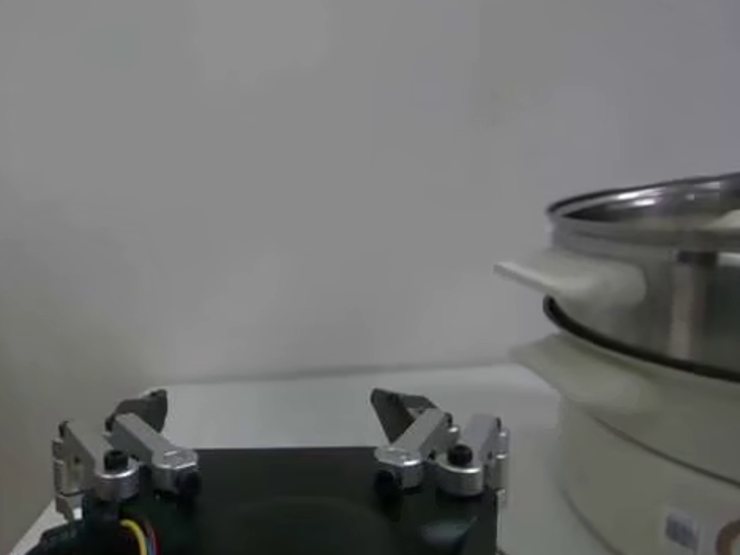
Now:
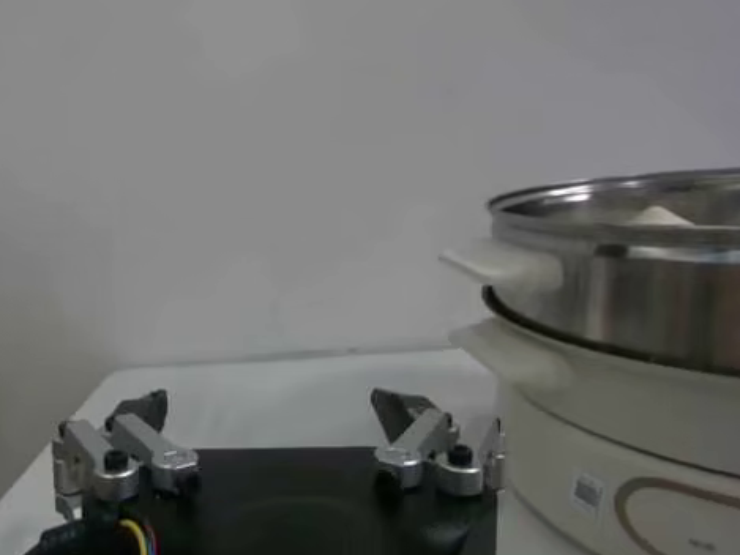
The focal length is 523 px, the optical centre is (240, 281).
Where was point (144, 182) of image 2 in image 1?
[176, 194]
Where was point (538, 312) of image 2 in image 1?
[612, 327]
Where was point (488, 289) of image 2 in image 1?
[549, 301]
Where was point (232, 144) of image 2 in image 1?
[266, 153]
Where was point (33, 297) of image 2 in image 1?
[66, 311]
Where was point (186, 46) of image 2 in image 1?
[218, 55]
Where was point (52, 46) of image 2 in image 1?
[84, 60]
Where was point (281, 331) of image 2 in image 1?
[318, 346]
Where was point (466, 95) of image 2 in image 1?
[511, 97]
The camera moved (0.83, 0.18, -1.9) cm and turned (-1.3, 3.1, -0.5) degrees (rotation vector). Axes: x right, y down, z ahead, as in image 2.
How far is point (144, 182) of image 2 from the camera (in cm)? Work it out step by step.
Same point in image 1: (176, 194)
Lens distortion: small
Without the rotation = (176, 194) rotated by (1.3, -3.1, 0.5) degrees = (148, 180)
Parallax in x = 148 - 144 = 4 px, too small to triangulate
Depth ~ 68.3 cm
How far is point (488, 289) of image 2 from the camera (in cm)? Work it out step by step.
Same point in image 1: (549, 301)
Lens distortion: small
Without the rotation = (549, 301) rotated by (1.3, -3.1, 0.5) degrees = (512, 291)
Parallax in x = 512 - 488 = 24 px
Pixels from centre = 512 - 240 = 272 px
Depth = (focal length * move right - pixels from centre * move ahead) / parallax = (523 * 0.83 - 272 * (-1.9)) / 24 = (434.09 - (-516.8)) / 24 = 950.89 / 24 = 39.6 cm
